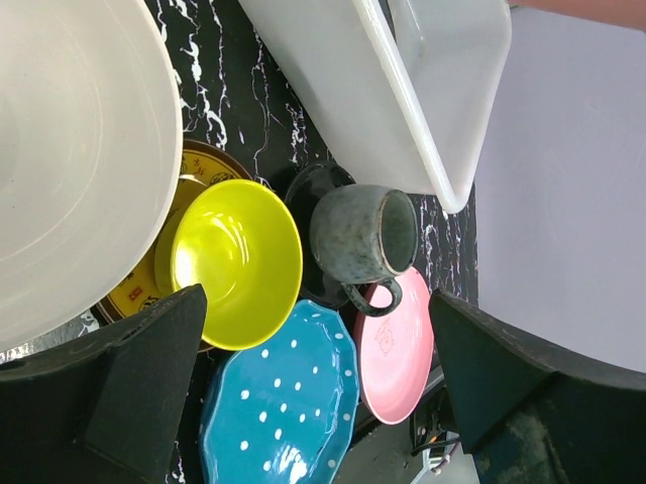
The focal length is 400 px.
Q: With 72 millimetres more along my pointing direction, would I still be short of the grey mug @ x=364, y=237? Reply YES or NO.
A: YES
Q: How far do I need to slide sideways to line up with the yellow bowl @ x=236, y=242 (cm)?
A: left by 6.7
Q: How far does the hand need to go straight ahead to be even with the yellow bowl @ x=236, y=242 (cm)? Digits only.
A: 11.8
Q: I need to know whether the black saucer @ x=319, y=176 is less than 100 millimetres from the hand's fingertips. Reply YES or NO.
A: NO
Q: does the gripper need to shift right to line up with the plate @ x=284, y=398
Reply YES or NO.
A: NO
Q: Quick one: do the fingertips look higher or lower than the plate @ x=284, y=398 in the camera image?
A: higher
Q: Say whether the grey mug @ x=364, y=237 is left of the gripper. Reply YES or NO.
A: NO
